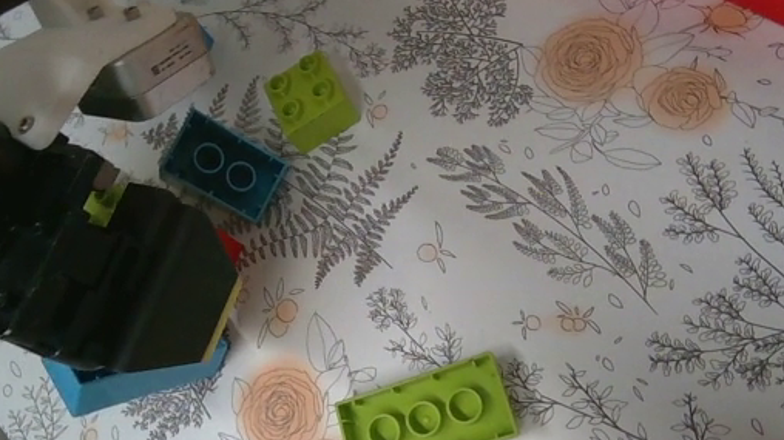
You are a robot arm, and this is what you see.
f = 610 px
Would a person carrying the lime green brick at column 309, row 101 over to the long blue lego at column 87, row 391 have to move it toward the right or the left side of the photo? Left.
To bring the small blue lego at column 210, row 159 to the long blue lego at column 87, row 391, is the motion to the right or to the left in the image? Left.
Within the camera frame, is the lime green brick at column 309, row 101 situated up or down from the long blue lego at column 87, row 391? Up.
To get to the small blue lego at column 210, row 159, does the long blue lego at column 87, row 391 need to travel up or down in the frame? Up.
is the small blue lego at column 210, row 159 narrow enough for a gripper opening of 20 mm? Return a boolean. False
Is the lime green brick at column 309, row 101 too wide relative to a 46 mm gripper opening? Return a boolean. False
